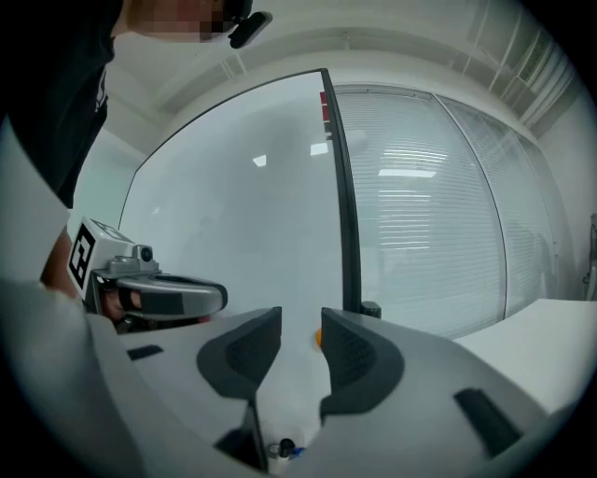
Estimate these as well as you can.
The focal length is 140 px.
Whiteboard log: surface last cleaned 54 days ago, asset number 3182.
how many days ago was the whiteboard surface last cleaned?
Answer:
It was last cleaned 54 days ago.
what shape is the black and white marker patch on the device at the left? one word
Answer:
Square
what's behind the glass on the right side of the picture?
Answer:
Horizontal window blinds
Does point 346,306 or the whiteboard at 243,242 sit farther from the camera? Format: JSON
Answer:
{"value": "whiteboard at 243,242"}
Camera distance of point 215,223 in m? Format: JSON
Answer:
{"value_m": 0.230}
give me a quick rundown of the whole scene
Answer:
A fisheye view looks past two dark-padded gripper jaws toward a large dark-framed whiteboard. A person in a dark top is at the left, next to another gripper-like device with a small camera on it. Glass panels with blinds are on the right, and there are pipes along the ceiling.
